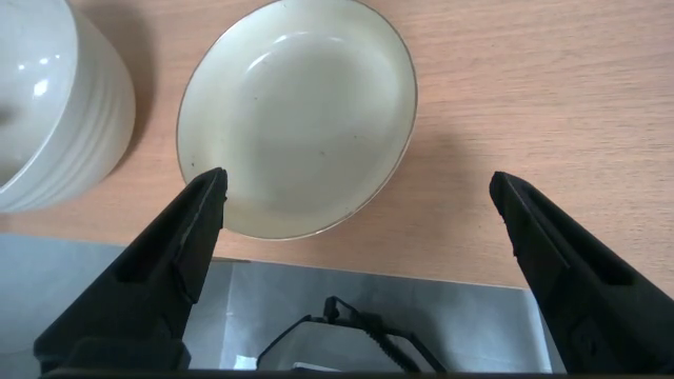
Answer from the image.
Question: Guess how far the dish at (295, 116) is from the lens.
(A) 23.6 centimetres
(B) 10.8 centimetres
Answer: (A) 23.6 centimetres

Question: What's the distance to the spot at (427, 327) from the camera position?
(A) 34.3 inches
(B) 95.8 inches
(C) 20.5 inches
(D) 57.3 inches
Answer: (A) 34.3 inches

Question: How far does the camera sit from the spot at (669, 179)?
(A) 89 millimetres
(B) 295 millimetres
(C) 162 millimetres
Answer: (C) 162 millimetres

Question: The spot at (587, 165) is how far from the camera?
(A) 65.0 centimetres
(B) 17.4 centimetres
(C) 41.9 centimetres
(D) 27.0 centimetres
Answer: (B) 17.4 centimetres

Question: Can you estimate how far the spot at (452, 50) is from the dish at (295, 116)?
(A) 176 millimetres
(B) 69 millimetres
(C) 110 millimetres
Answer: (C) 110 millimetres

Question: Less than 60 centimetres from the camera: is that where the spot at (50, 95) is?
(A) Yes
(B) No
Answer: (A) Yes

